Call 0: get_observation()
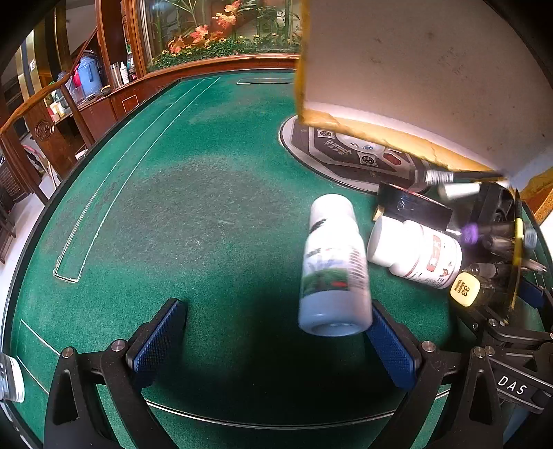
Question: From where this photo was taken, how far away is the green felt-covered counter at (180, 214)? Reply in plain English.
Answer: That's 15.1 cm.

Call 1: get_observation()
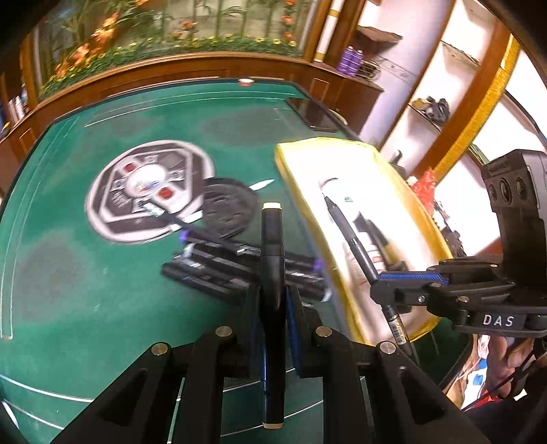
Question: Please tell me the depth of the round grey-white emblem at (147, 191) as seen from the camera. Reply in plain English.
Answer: I'd estimate 23.8 cm.

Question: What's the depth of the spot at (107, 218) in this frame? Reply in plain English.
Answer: It's about 20.7 cm away.

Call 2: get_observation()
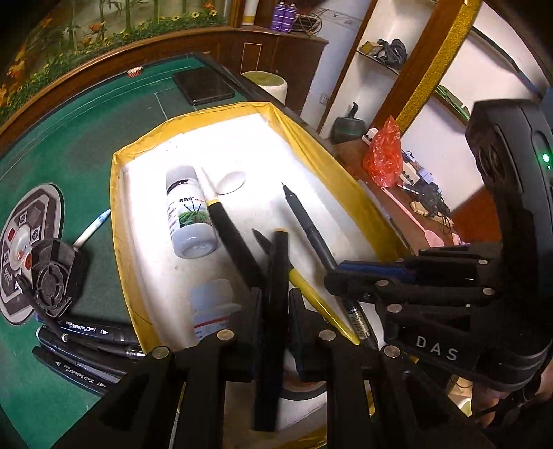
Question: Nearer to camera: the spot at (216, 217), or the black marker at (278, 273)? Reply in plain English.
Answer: The black marker at (278, 273).

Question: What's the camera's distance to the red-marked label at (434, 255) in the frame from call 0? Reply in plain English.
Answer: Approximately 9.6 cm.

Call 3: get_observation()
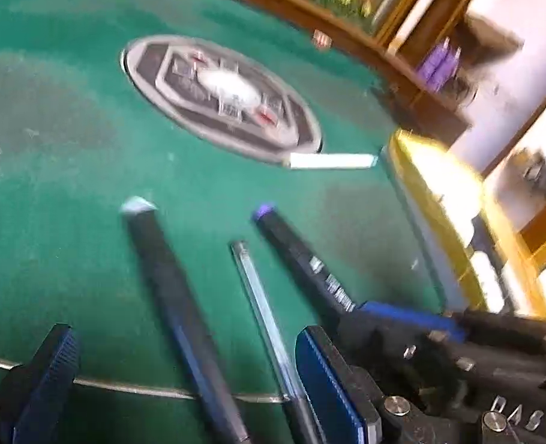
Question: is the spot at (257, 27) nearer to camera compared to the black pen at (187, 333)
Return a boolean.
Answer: False

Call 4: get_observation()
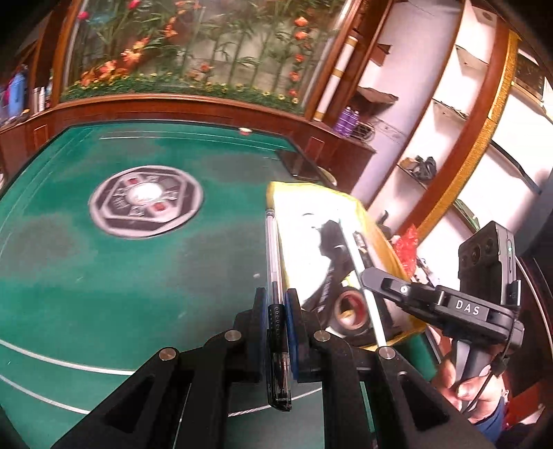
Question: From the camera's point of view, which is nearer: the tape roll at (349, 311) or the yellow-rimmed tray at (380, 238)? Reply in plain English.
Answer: The tape roll is closer to the camera.

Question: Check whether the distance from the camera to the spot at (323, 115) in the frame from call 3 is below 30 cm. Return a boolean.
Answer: False

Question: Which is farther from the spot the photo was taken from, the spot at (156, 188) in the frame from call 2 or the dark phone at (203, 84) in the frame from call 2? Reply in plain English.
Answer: The dark phone at (203, 84) in the frame from call 2 is farther.

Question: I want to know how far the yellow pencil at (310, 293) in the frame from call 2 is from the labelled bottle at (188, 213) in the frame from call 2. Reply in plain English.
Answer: About 11.2 cm apart.

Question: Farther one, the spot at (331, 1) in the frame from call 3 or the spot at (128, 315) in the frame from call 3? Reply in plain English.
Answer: The spot at (331, 1) in the frame from call 3 is the farther one.

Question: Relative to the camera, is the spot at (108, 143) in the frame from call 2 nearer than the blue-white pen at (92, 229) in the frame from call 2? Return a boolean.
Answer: False

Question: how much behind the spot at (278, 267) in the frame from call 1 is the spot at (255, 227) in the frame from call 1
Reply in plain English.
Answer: Looks like 12.3 cm.

